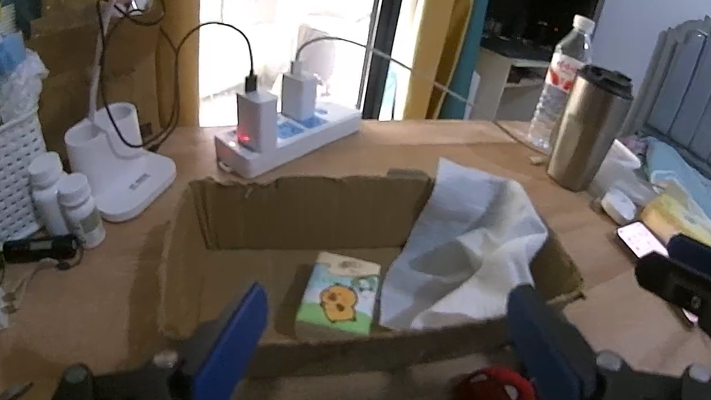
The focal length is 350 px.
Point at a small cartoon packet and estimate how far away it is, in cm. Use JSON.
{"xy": [336, 305], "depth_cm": 21.3}
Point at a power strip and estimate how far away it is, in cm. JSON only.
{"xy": [333, 121], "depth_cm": 42.7}
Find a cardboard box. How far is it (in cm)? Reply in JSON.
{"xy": [231, 237], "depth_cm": 25.3}
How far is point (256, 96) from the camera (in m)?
0.319
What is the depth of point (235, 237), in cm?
25.4
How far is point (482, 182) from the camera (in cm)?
28.7
